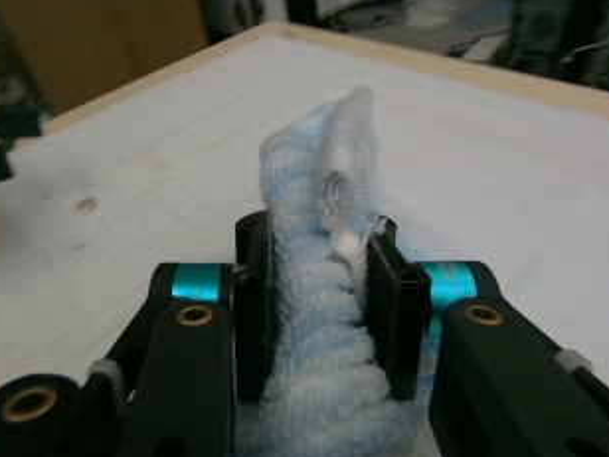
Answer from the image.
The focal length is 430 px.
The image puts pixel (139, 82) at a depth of 561 mm.
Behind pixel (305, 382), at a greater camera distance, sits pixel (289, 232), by 20 mm.
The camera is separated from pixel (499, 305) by 73 mm.
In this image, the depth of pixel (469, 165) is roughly 325 mm.
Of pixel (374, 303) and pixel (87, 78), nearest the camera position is pixel (374, 303).
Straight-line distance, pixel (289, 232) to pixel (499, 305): 46 mm.
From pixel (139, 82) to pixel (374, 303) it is 570 mm.
